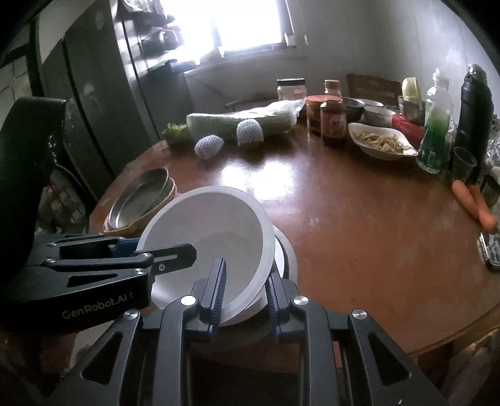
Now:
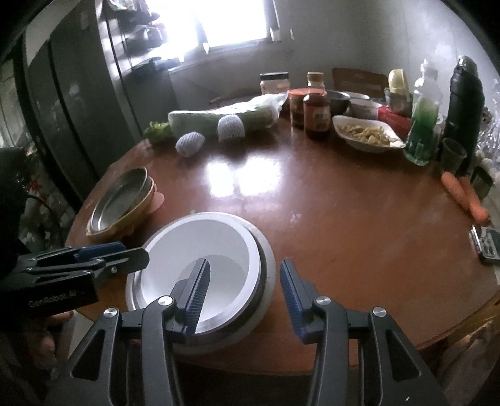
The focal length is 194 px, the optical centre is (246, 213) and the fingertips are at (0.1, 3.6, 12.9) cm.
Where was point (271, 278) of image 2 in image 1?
[293, 277]
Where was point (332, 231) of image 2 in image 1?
[349, 236]
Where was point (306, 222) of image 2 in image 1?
[324, 227]
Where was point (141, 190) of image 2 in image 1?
[162, 190]
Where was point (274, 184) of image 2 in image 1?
[293, 189]
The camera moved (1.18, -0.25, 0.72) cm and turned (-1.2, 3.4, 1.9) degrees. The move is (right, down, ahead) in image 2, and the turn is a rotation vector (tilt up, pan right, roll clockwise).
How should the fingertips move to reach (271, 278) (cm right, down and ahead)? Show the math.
In image 1: (293, 277)
Lens distortion: too large to triangulate
Estimated depth ≈ 13.7 cm
Right of the camera ≈ 1.8 cm
Down from the camera ≈ 4.8 cm
Offset = (right, down, depth) - fingertips = (1.8, 4.8, 13.7) - (0.1, 3.6, 12.9) = (1.7, 1.2, 0.8) cm
Would the fingertips close on that exact spot? maybe
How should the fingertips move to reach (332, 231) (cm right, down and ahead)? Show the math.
In image 1: (349, 236)
Lens distortion: too large to triangulate
Estimated depth ≈ 21.9 cm
Right of the camera ≈ 10.4 cm
Down from the camera ≈ 2.2 cm
Offset = (right, down, depth) - fingertips = (10.4, 2.2, 21.9) - (0.1, 3.6, 12.9) = (10.3, -1.4, 9.0) cm
Would the fingertips close on that exact spot? no
